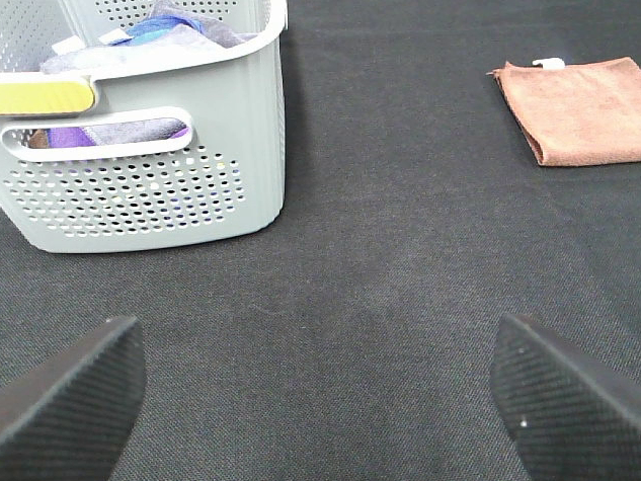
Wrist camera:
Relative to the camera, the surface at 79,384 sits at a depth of 8.8 cm.
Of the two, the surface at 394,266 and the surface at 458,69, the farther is the surface at 458,69.
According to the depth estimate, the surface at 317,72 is 58.5 cm from the camera.
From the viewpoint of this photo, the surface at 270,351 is 37.1 cm away.
